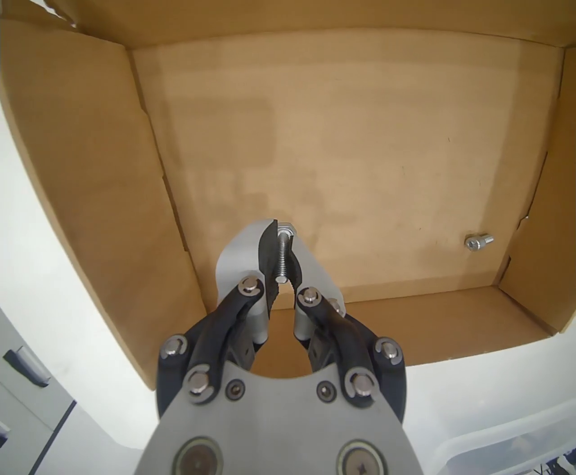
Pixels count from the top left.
* **range to the brown cardboard box at pixel (x=342, y=134):** 5.6 inches.
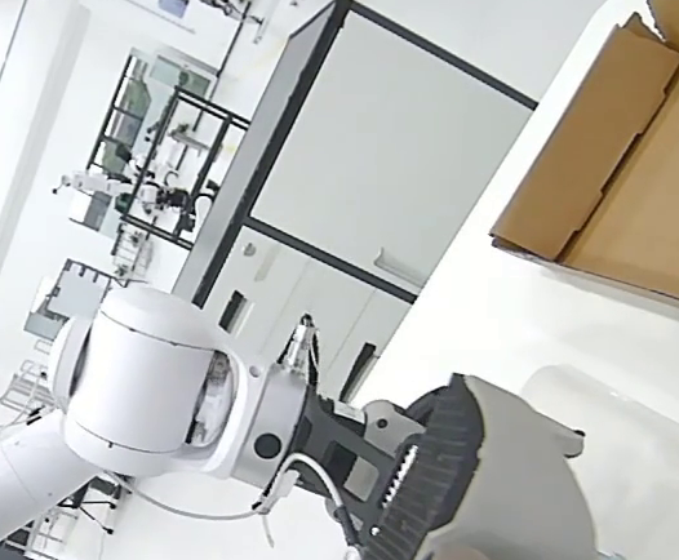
* **range to the spot at pixel (x=457, y=26):** 133.5 inches.
